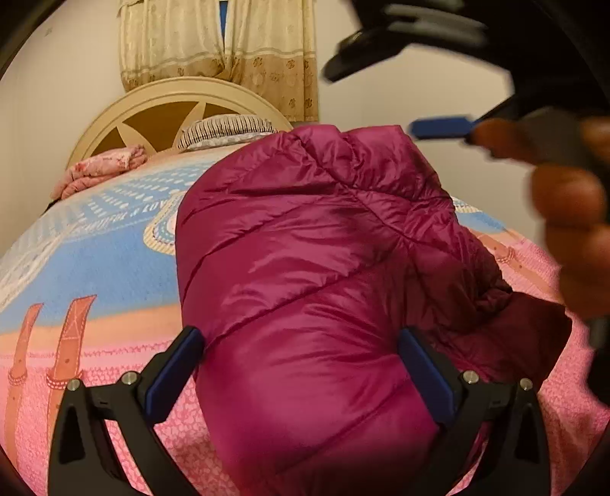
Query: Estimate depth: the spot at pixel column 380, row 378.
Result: Roughly 0.088 m.
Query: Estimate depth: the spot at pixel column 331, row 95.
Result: Roughly 1.551 m.
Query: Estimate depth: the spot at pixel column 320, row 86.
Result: Roughly 1.480 m.
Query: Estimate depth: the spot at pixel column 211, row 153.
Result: Roughly 1.021 m.
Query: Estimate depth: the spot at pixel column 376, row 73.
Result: Roughly 1.298 m.
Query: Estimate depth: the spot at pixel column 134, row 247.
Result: Roughly 0.354 m.
